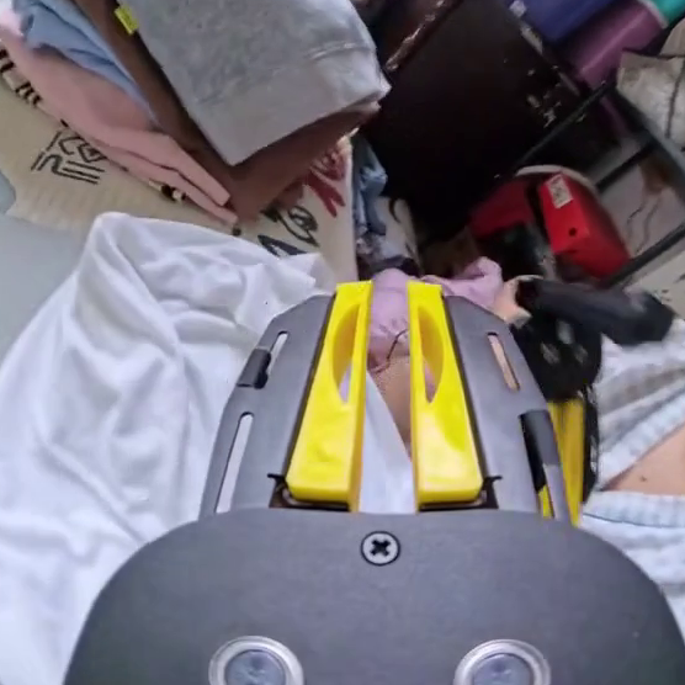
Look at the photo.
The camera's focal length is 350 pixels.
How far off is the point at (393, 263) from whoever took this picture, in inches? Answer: 30.7 in
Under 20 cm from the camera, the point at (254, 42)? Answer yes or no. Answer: No
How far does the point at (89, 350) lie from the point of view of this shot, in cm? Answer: 20.3 cm
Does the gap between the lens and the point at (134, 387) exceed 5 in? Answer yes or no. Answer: Yes
